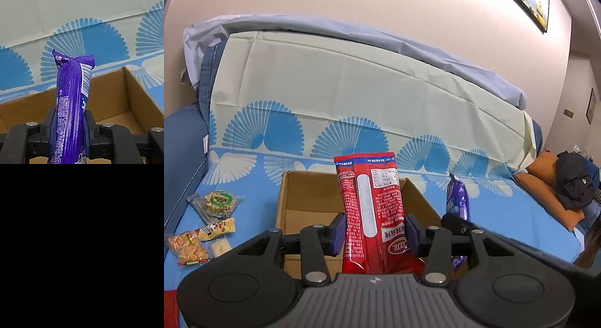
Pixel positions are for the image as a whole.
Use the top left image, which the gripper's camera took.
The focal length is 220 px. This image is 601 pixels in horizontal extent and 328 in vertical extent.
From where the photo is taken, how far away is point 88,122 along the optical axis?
0.389ft

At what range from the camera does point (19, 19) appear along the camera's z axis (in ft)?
2.09

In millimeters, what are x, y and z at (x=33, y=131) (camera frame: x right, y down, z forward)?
(-22, 23, 102)

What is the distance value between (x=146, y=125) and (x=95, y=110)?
113 mm

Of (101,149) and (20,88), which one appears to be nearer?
(101,149)

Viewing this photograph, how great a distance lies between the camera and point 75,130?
123mm

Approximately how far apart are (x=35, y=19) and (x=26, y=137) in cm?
60.1

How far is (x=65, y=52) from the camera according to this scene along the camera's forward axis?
0.67 m

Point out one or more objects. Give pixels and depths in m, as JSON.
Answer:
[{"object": "purple snack packet", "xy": [71, 101], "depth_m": 0.133}]

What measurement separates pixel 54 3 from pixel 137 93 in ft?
1.30

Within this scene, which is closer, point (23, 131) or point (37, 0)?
point (23, 131)

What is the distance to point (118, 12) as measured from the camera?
0.65 m

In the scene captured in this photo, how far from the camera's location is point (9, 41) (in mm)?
651

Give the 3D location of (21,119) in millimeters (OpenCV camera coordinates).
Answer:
(-120, 77, 440)

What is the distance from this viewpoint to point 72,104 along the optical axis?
5.21 inches

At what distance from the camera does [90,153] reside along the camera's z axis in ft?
0.32

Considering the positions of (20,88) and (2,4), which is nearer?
(2,4)

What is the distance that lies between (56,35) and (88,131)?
1.887 feet
